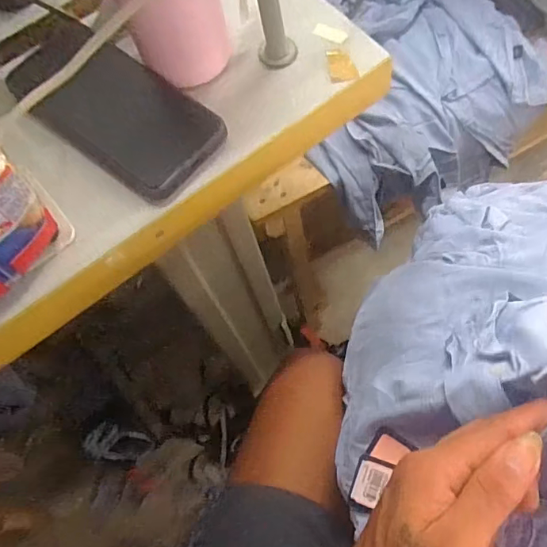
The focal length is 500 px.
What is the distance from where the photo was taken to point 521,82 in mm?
730

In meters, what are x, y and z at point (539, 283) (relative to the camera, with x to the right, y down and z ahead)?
(0.246, 0.010, 0.438)

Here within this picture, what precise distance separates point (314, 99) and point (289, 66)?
3.7cm

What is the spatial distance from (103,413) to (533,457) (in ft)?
3.237

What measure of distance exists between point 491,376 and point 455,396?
3.0 cm

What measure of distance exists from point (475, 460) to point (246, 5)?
14.37 inches

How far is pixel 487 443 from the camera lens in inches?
9.08

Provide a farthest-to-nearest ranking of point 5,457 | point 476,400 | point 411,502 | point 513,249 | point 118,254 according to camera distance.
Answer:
point 5,457 → point 513,249 → point 118,254 → point 476,400 → point 411,502

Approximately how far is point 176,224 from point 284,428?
9.28 inches

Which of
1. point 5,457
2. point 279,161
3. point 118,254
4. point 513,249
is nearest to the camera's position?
point 118,254

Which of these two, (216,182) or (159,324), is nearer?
(216,182)

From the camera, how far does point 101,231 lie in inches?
15.91

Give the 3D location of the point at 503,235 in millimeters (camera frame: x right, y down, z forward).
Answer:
(233, -36, 490)

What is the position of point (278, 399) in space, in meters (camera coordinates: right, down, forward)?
(0.007, 0.139, 0.529)

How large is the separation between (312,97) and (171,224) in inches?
5.78

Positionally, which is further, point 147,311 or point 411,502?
point 147,311

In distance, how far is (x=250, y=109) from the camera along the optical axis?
41.9cm

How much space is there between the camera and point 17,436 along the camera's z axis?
96.6 centimetres

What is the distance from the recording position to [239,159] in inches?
15.87

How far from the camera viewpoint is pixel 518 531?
323 millimetres

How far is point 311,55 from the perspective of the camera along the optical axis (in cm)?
43.4

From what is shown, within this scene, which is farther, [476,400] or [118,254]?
[118,254]

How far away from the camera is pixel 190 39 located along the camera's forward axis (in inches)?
16.05
